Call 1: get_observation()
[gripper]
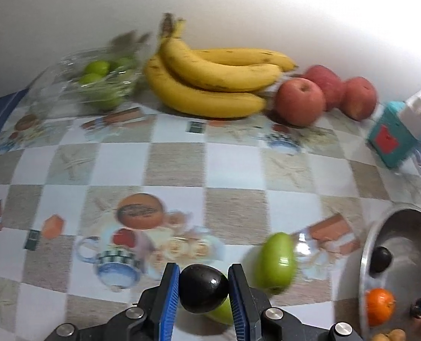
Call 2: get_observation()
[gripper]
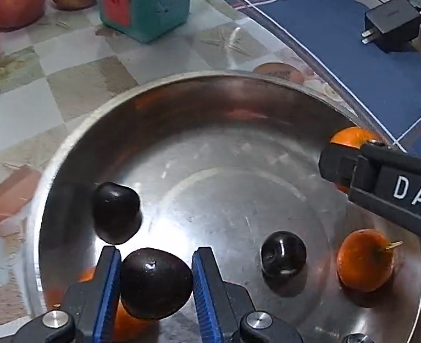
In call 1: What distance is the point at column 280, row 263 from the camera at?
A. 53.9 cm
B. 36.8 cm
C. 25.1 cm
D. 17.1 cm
D. 17.1 cm
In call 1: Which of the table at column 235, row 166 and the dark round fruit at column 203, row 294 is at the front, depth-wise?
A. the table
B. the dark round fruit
B. the dark round fruit
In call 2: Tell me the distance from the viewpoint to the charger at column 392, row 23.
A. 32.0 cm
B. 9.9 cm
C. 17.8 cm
A. 32.0 cm
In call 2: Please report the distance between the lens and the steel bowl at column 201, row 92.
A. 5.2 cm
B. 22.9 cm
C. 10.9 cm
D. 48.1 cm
B. 22.9 cm
